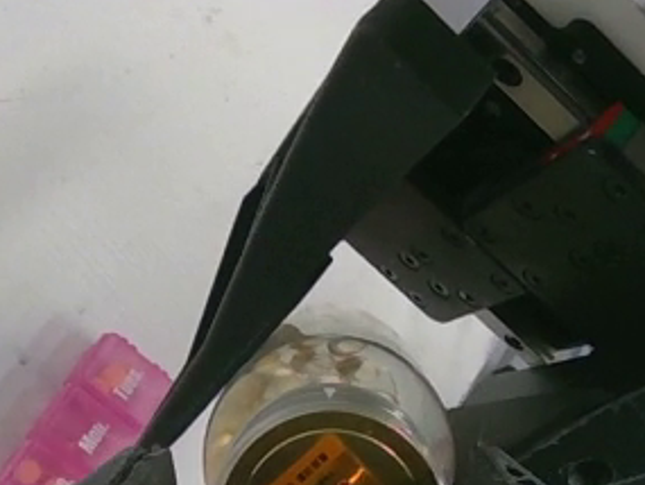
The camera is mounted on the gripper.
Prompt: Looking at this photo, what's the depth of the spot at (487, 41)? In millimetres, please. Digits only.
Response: 151

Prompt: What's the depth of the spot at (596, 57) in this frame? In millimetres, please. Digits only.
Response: 148

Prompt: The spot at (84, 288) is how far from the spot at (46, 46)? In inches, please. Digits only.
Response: 4.7

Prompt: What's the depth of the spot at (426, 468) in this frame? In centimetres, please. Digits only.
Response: 14.1

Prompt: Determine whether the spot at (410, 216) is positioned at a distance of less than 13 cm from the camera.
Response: nope

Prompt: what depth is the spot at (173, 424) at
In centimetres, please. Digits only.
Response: 19.1

